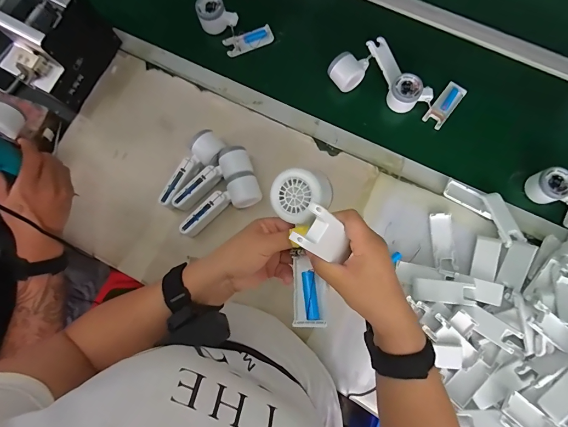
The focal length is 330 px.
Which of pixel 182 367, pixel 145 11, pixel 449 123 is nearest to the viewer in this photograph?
pixel 182 367

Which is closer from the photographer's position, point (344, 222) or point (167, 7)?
point (344, 222)

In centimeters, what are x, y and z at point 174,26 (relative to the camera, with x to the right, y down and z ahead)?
(-33.1, -56.7, 101.3)

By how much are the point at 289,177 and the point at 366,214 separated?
312 millimetres

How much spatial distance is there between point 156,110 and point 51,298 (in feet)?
1.298

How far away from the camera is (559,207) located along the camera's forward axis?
0.601 meters

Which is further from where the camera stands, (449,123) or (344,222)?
(449,123)

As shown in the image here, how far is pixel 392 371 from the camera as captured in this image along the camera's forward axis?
32.8 cm

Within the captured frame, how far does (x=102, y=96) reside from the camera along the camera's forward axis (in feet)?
2.281

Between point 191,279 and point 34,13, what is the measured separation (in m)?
0.594

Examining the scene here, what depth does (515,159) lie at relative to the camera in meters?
0.630

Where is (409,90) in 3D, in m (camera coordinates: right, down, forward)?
(0.239, -0.232, 0.626)

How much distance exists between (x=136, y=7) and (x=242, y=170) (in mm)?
665

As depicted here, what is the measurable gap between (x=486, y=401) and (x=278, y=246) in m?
0.458

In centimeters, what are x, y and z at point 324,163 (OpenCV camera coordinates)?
(8.0, -9.6, 64.1)

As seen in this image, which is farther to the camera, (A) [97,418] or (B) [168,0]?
(B) [168,0]

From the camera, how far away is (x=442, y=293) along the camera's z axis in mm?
563

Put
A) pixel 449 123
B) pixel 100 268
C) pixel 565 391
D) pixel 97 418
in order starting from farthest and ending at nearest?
pixel 100 268 > pixel 449 123 > pixel 565 391 > pixel 97 418

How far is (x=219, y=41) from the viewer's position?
28.08 inches

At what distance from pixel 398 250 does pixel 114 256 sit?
534 mm

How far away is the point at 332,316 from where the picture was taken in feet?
1.912

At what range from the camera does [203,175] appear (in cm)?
61.6

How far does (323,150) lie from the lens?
652 millimetres
